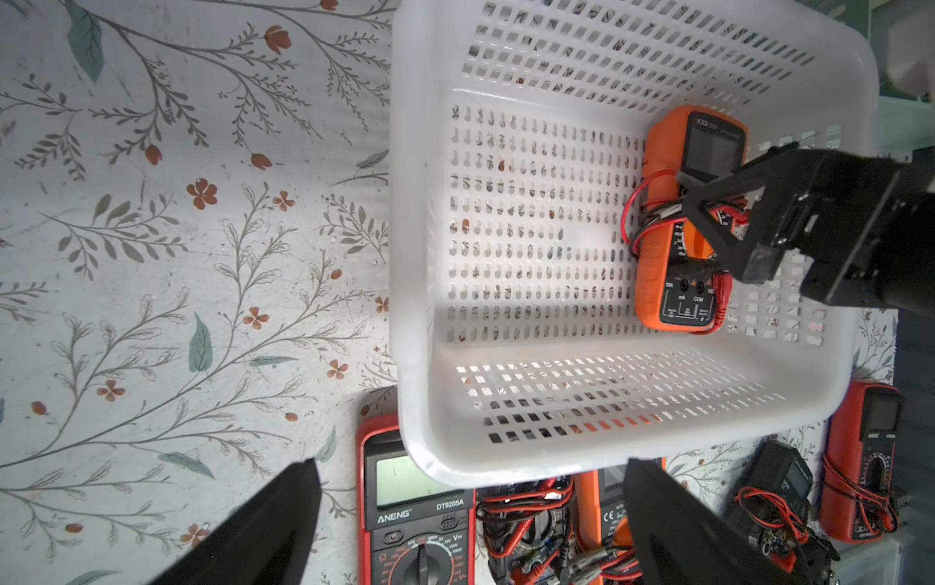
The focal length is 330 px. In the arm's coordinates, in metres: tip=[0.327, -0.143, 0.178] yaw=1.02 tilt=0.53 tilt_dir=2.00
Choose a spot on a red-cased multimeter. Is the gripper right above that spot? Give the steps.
Red-cased multimeter: pixel (414, 515)
Spot straight below the gripper: (426, 403)
Gap right in the picture ≈ 0.006 m (measured parallel to the ground, though from here the point appears left of the landing spot)
Gap up in the picture ≈ -0.102 m
Picture right, in the arm's axes = (cos(yaw), sin(yaw)) = (cos(1.02), sin(1.02)) = (0.523, 0.852)
Picture up, in the arm's axes = (-sin(yaw), cos(yaw)) = (-0.852, 0.523)
Move = gap right · picture right + gap up · picture up = 0.006 · (0.523, 0.852) + (-0.102) · (-0.852, 0.523) = (0.090, -0.048) m
Goal = tip + move = (0.327, -0.143) + (0.090, -0.048) = (0.417, -0.191) m
Distance to move = √(0.090² + (-0.048)²) = 0.102 m
Lined up (within 0.02 m)? 0.102 ≥ 0.02, so no
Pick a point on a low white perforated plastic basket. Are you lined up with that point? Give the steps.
Low white perforated plastic basket: pixel (533, 88)
Spot straight below the gripper: (426, 403)
Gap right in the picture ≈ 0.101 m
Gap up in the picture ≈ 0.192 m
Picture right, in the arm's axes = (cos(yaw), sin(yaw)) = (cos(1.02), sin(1.02)) = (0.523, 0.852)
Picture up, in the arm's axes = (-sin(yaw), cos(yaw)) = (-0.852, 0.523)
Move = gap right · picture right + gap up · picture up = 0.101 · (0.523, 0.852) + 0.192 · (-0.852, 0.523) = (-0.111, 0.186) m
Goal = tip + move = (0.327, -0.143) + (-0.111, 0.186) = (0.216, 0.043) m
Distance to move = √((-0.111)² + 0.186²) = 0.217 m
Lined up (within 0.02 m)? 0.217 ≥ 0.02, so no
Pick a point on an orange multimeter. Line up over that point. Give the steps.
Orange multimeter: pixel (696, 143)
Spot straight below the gripper: (426, 403)
Gap right in the picture ≈ 0.238 m
Gap up in the picture ≈ 0.159 m
Picture right, in the arm's axes = (cos(yaw), sin(yaw)) = (cos(1.02), sin(1.02)) = (0.523, 0.852)
Picture up, in the arm's axes = (-sin(yaw), cos(yaw)) = (-0.852, 0.523)
Move = gap right · picture right + gap up · picture up = 0.238 · (0.523, 0.852) + 0.159 · (-0.852, 0.523) = (-0.011, 0.286) m
Goal = tip + move = (0.327, -0.143) + (-0.011, 0.286) = (0.316, 0.143) m
Distance to move = √((-0.011)² + 0.286²) = 0.286 m
Lined up to begin with (within 0.02 m)? 0.286 ≥ 0.02, so no
